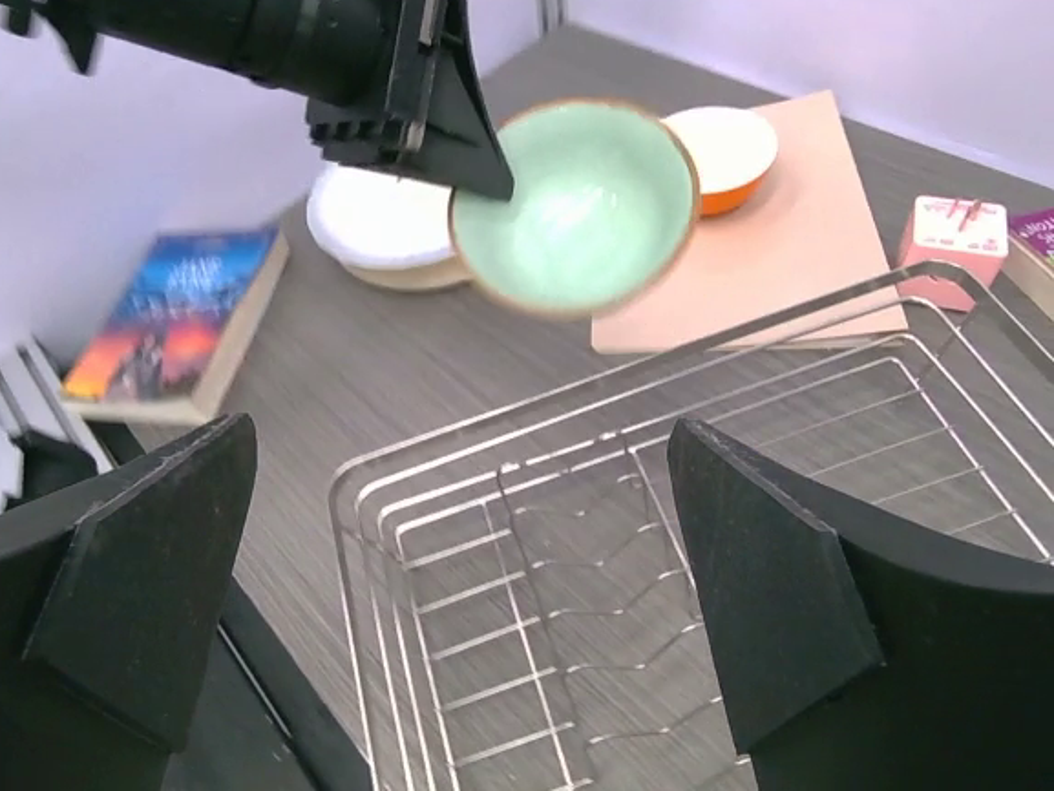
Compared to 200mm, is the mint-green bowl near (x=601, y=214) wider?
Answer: No.
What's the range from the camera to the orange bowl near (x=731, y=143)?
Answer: 66cm.
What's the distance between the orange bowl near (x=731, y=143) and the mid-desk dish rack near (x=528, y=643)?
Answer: 48cm.
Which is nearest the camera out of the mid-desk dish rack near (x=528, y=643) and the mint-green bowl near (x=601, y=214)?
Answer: The mint-green bowl.
